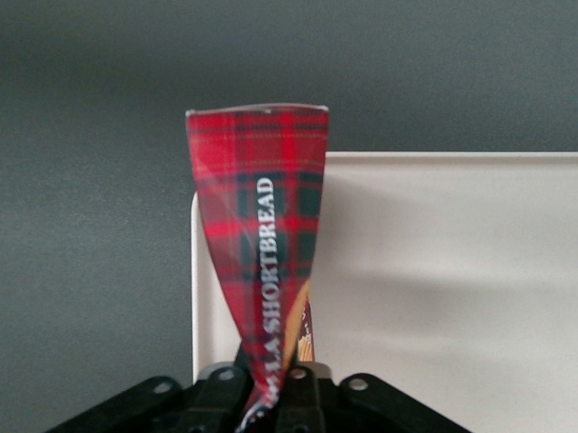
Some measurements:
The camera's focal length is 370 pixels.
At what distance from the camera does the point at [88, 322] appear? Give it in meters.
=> 0.210 metres
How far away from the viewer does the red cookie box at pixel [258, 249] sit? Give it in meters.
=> 0.100 metres
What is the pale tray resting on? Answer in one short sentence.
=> The pale tray is on a dark grey surface.
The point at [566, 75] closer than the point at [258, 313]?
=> no
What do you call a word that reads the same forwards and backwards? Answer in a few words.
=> a palindrome
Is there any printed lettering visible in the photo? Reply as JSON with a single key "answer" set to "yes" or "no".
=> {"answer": "yes"}
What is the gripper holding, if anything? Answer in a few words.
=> a red tartan shortbread package
